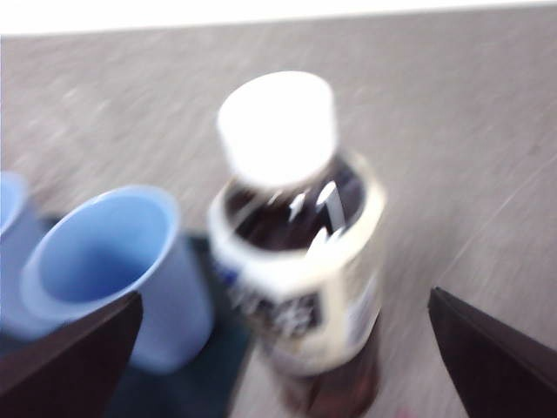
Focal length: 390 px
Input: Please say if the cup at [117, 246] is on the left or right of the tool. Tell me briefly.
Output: Left for the cup at [117, 246].
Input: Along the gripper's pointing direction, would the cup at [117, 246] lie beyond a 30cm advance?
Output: no
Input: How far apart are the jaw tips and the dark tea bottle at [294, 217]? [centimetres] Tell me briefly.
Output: About 2.7cm straight-line.
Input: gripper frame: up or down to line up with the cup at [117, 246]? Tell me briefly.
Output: It's down in the gripper's frame.
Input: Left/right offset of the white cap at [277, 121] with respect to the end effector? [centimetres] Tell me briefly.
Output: I'd say 0.3cm to the left.
